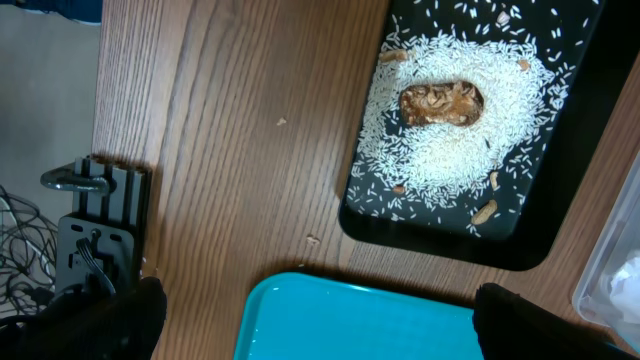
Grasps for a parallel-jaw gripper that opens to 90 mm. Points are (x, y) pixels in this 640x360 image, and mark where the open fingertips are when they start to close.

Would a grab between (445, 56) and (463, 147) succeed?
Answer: Yes

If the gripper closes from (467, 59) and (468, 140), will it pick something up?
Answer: Yes

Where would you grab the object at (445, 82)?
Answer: [[436, 152], [440, 52]]

